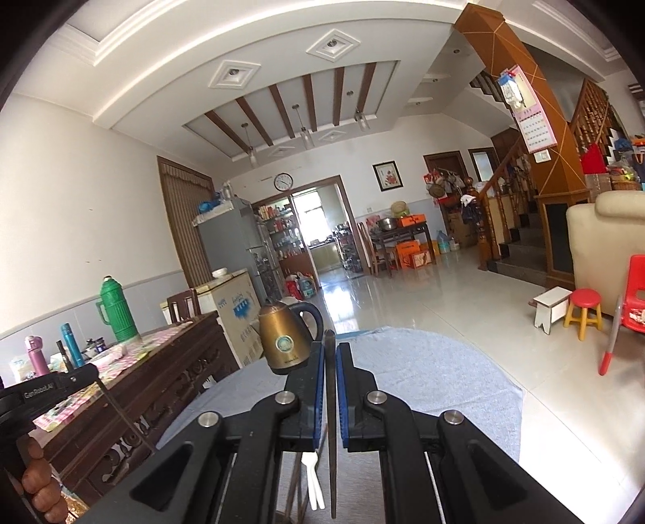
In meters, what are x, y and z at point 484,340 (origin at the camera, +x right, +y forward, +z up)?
(1.109, 1.457, -0.396)

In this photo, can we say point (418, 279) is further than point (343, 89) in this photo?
Yes

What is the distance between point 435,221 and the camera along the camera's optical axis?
4.513m

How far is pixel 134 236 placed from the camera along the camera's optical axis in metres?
1.688

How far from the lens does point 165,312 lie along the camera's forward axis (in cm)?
173.3

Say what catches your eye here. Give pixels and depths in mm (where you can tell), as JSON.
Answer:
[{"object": "white utensil", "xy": [313, 480], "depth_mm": 314}, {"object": "dark strip", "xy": [331, 423]}]

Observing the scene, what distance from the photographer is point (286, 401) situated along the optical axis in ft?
0.286

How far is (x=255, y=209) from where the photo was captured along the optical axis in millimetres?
4526

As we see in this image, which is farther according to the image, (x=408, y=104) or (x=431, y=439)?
(x=408, y=104)

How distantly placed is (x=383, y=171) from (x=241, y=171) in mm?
2756

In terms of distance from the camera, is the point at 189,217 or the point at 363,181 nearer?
the point at 189,217

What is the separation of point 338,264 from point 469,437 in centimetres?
508.5

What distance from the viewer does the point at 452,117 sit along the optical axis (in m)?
4.001

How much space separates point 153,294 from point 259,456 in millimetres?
2336

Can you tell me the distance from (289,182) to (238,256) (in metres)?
2.211

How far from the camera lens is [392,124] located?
3.876m

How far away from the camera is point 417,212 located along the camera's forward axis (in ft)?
14.767

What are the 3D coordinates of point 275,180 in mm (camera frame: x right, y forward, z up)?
(-990, 4409, 2000)
